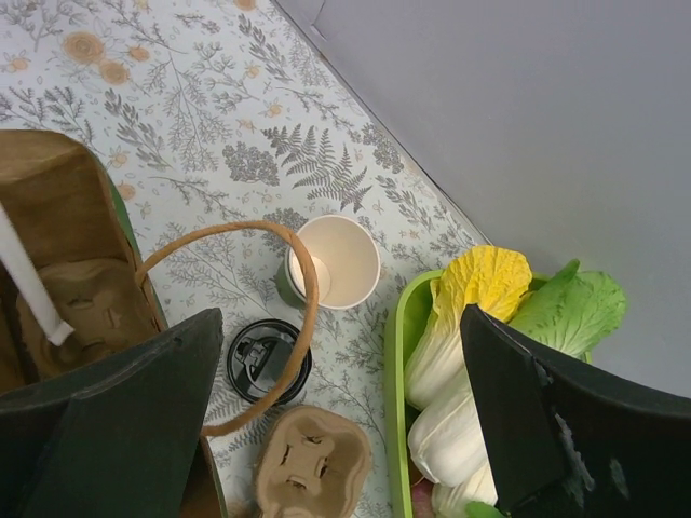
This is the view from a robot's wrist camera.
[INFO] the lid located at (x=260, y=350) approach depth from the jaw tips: 14.4cm
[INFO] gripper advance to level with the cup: 19.1cm
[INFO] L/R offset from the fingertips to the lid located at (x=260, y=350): Left: 9.2cm
